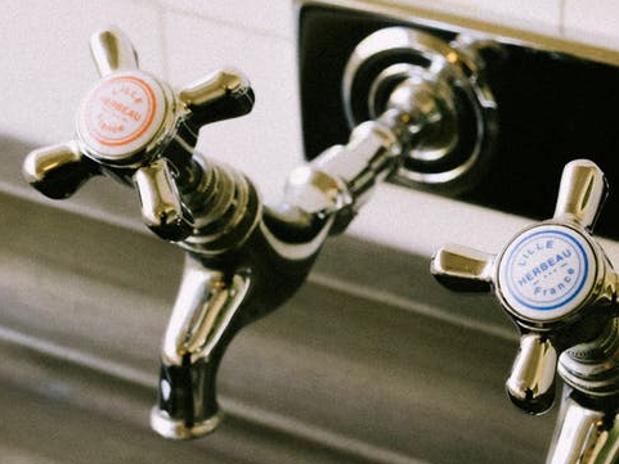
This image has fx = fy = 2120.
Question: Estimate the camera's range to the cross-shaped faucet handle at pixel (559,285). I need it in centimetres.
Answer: 59

